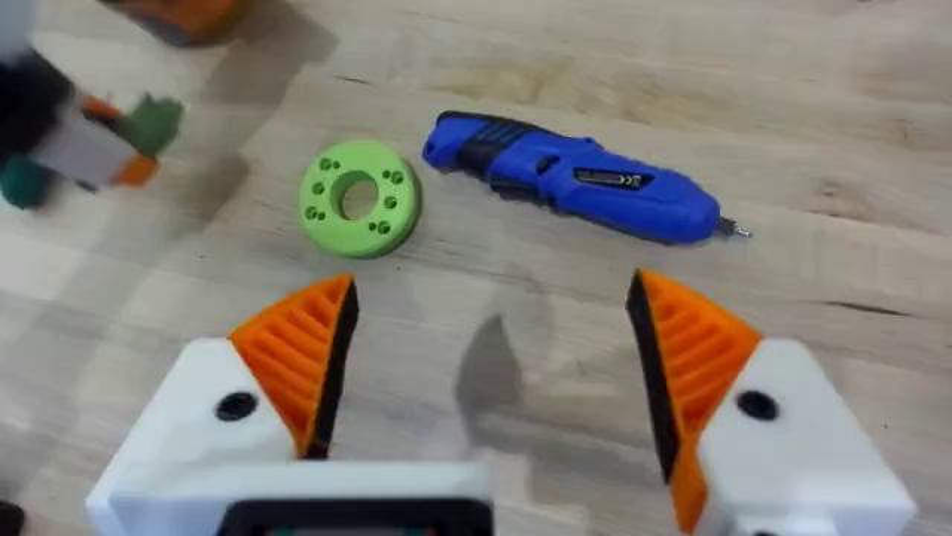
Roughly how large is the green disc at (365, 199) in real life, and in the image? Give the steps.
True size ≈ 9.0 cm
Edges: (299, 199), (418, 199)
Apparent size = 418 − 299 = 119 px
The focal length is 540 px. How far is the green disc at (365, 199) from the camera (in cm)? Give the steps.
Depth = focal length × true size / apparent size = 540 × 9.0 / 119 = 40.8 cm
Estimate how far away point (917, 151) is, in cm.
37.2
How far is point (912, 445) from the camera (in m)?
0.34
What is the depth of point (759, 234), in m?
0.38
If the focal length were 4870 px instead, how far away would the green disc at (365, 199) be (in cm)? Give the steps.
Depth = focal length × true size / apparent size = 4870 × 9.0 / 119 = 368.3 cm
